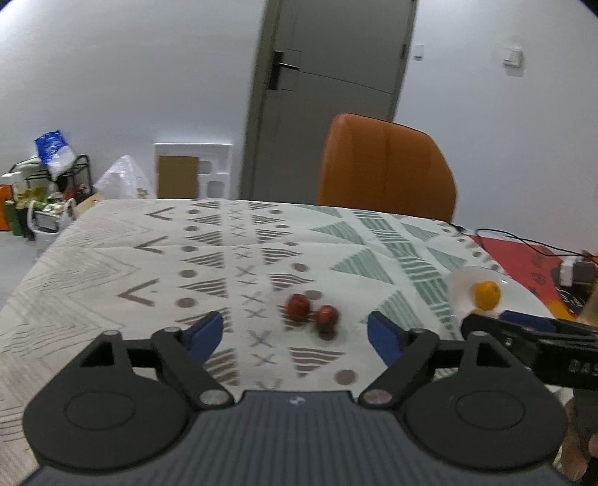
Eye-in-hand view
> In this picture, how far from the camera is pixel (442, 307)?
30.2 cm
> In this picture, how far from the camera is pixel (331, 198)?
64.1 cm
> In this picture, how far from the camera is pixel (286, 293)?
27.6 cm
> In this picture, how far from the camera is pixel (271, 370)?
20.3 cm
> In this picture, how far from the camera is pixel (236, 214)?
40.6 cm
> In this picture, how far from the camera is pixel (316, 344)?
23.3 cm
